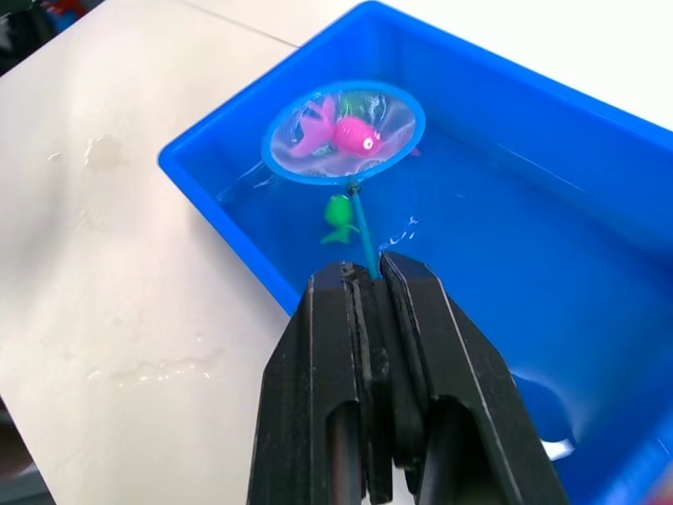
For the spot at pixel (380,128) versus the spot at pixel (49,325), the deeper object is the spot at pixel (49,325).
Seen from the camera, the pink fish located at (354,136) lies at a depth of 20 centimeters.
From the viewpoint of this photo, the spot at pixel (386,98) is 20 centimeters away.
The scene depth at the spot at pixel (381,148) is 21 centimeters.
The direct distance between the spot at pixel (198,390) and the pink fish located at (354,136) works out to 20 centimeters.
The distance from the camera to the spot at pixel (125,380) is 29 centimeters.
The spot at pixel (388,311) has a depth from the camera of 7 centimeters.
distance from the spot at pixel (49,325) to the spot at pixel (380,128) is roughly 31 centimeters
